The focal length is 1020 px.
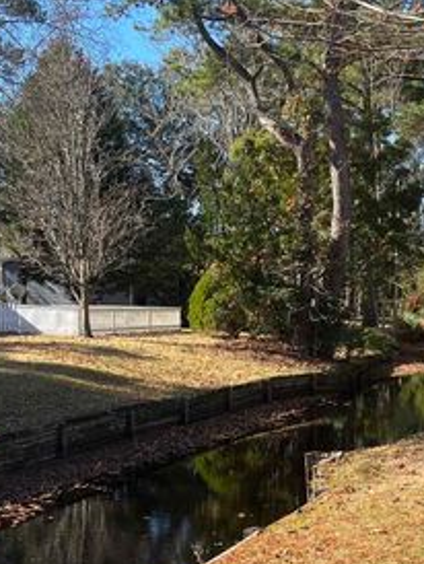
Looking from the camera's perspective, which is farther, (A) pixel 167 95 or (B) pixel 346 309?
(A) pixel 167 95

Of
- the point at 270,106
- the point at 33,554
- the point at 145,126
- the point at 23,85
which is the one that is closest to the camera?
the point at 33,554

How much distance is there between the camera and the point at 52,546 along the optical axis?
1151 cm

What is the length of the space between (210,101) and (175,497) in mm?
33263

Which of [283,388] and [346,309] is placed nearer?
[283,388]

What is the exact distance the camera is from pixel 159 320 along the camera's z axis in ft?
122

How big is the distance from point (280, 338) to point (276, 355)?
133 cm

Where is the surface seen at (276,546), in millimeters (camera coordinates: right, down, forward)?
(561, 2290, 8698)

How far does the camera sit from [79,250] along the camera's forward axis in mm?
29632

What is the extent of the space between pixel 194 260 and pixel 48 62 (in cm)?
747

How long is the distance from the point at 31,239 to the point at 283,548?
29652 mm

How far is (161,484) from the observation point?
15.3 m

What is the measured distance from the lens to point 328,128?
3177 cm

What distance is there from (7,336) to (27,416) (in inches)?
533

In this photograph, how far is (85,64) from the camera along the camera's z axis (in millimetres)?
31188

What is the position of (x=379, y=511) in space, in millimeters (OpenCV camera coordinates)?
(1589, 2173, 9513)

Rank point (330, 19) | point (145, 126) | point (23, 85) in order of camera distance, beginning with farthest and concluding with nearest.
point (145, 126), point (23, 85), point (330, 19)

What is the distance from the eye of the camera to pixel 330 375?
28.1m

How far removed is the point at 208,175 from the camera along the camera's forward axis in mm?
31760

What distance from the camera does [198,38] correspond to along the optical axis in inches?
1264

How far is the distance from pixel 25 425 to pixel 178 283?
2606 cm

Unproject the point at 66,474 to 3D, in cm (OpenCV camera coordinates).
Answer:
(-222, 295, 1555)

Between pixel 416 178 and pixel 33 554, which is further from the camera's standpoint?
pixel 416 178
